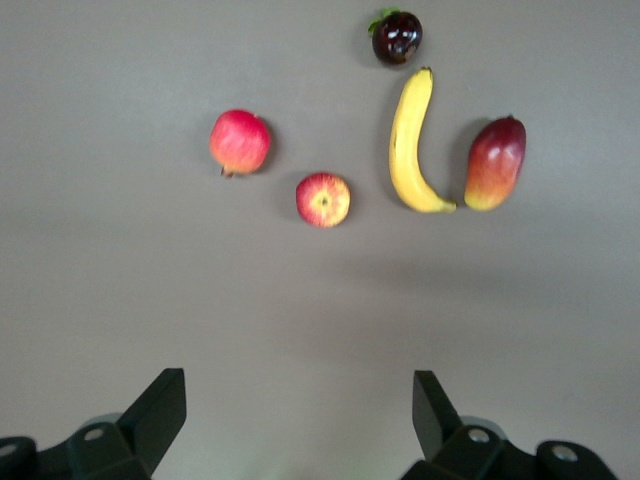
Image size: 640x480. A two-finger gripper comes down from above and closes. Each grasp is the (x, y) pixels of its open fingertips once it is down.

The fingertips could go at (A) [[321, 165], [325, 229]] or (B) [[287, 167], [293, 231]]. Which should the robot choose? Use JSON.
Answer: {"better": "A", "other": "slips"}

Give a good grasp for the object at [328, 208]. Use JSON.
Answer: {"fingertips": [[290, 188], [355, 206]]}

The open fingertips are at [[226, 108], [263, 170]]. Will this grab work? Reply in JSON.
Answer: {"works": true}

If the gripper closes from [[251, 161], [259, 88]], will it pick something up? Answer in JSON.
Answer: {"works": false, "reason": "finger_hits_object"}

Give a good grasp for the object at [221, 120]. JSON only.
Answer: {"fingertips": [[239, 177], [243, 106]]}

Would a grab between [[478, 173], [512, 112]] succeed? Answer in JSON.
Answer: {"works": false, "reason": "finger_hits_object"}

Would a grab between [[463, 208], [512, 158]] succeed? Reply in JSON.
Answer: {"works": false, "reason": "finger_hits_object"}

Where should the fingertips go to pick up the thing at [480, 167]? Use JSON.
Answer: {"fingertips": [[458, 160], [526, 160]]}

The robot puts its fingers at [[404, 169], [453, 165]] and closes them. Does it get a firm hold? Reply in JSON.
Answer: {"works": false, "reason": "finger_hits_object"}

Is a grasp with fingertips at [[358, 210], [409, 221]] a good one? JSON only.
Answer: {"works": false, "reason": "misses"}

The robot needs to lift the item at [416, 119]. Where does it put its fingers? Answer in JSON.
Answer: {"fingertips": [[379, 159], [423, 147]]}

